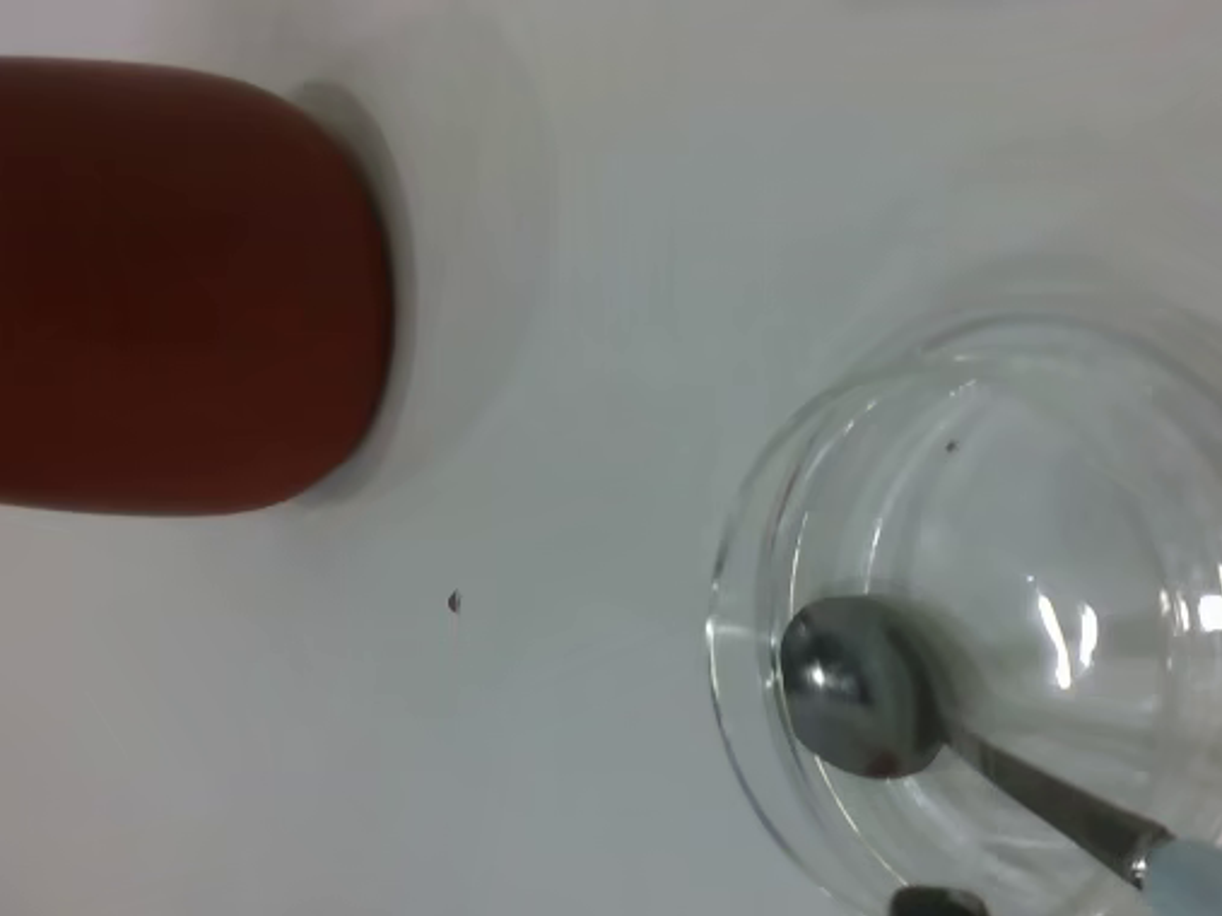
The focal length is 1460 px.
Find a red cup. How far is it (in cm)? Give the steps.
Position in the image: (148, 290)
Opposite edges: (156, 68), (156, 514)
Apparent span = 514 − 68 = 446 px
Actual span ≈ 8.8 cm
Depth = focal length × actual span ÷ apparent span = 1460 × 8.8 ÷ 446 = 28.8 cm
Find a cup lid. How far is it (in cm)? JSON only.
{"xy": [1124, 483], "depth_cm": 19.0}
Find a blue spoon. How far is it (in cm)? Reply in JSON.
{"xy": [856, 688], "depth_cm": 21.5}
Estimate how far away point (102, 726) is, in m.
0.45
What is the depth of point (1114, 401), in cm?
19.1
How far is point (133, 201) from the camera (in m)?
0.27
